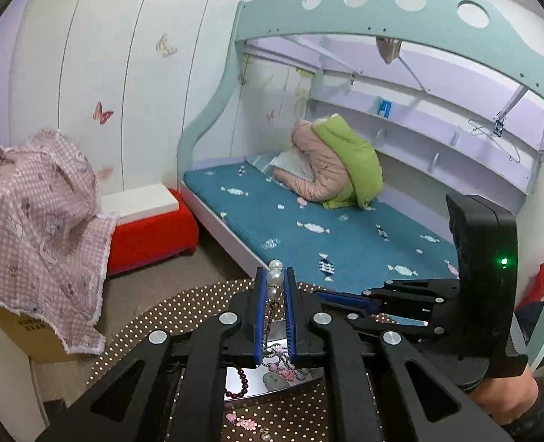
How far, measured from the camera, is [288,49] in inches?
52.81

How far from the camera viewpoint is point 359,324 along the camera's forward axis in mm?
132

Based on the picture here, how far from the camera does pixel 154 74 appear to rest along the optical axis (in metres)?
0.954

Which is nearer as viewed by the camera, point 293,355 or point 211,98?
point 293,355

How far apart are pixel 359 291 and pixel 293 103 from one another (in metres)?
1.576

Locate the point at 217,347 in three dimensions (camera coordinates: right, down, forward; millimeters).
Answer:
(-17, 40, 63)

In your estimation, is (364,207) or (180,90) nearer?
(180,90)

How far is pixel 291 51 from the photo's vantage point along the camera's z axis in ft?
4.478

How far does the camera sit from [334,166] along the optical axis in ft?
4.154

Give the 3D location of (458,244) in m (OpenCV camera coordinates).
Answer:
(0.124, 0.016, 0.113)

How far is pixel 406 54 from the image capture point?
3.606 ft

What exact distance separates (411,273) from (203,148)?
144.8 centimetres

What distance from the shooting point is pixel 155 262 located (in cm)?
125.9

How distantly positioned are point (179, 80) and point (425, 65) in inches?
64.70

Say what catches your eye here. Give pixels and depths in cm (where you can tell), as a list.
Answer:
- pearl pendant (274,275): 11.5 cm
- dark red bead bracelet (239,384)

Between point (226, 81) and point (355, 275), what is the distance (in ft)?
4.417

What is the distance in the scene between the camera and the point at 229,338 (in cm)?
7.2

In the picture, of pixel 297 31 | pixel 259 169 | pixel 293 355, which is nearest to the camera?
pixel 293 355
